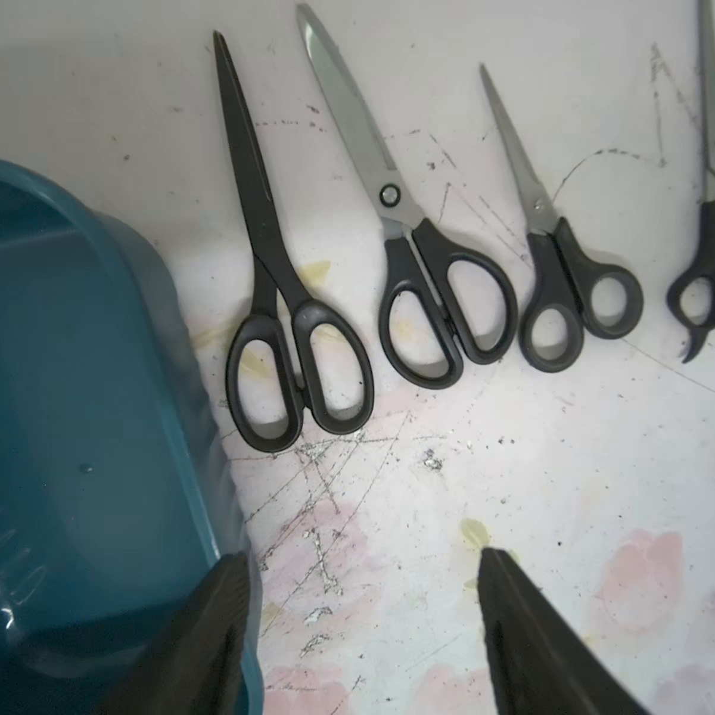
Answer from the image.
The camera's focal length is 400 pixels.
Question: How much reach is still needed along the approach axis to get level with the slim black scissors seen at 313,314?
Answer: 11.5 centimeters

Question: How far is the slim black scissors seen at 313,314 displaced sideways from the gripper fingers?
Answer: left: 2.5 centimeters

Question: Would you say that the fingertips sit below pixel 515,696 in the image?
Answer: no

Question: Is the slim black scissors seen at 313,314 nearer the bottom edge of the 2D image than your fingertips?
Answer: no

